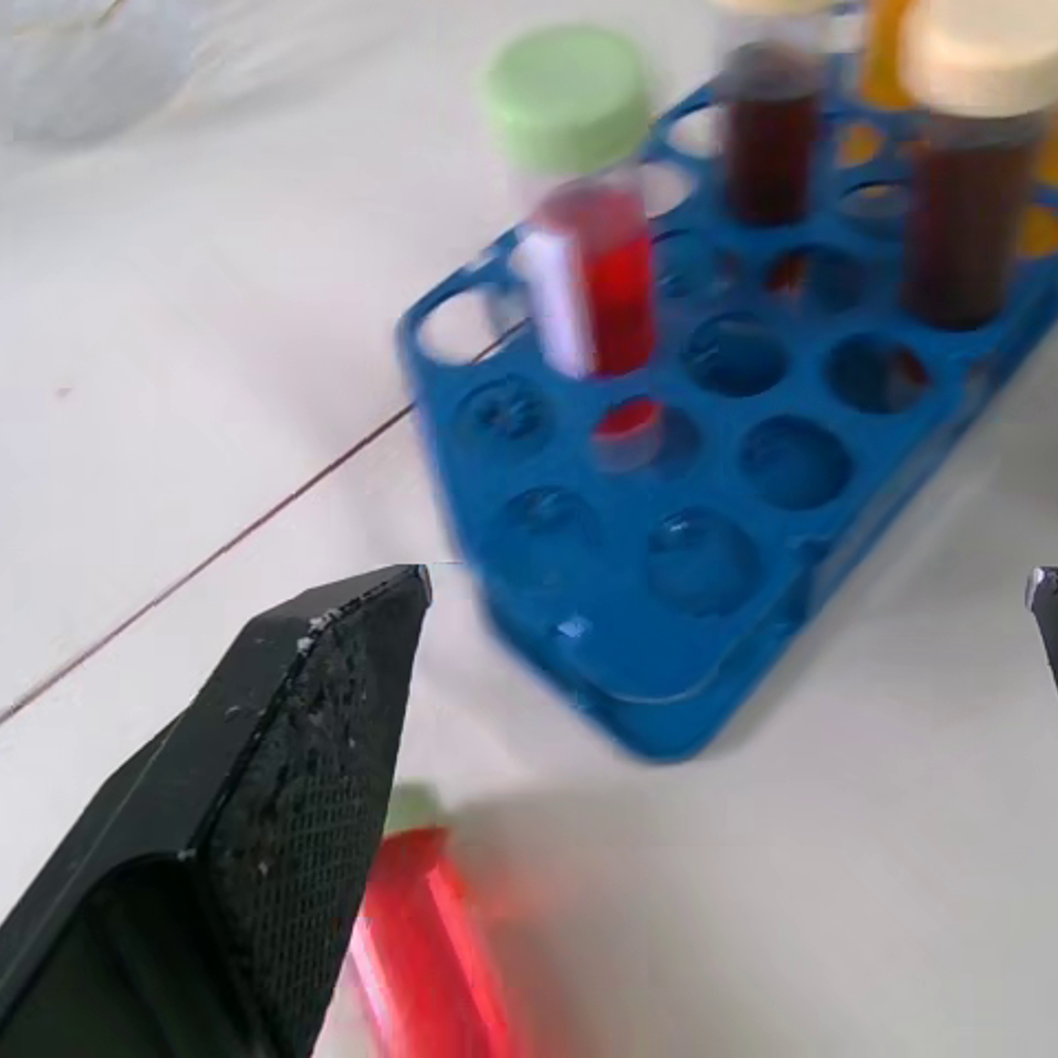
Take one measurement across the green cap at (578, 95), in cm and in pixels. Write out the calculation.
Real size ≈ 3.2 cm
Edges: (492, 124), (645, 73)
Size in pixels = √((645 - 492)² + (124 - 73)²) = 161 px
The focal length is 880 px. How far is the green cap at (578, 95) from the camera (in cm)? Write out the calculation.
Depth = focal length · real size / size in pixels = 880 · 3.2 / 161 = 17.5 cm
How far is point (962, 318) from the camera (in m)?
0.222
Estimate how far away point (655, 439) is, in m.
0.227
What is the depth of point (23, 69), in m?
0.351
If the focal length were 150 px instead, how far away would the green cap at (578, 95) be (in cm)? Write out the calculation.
Depth = focal length · real size / size in pixels = 150 · 3.2 / 161 = 3.0 cm
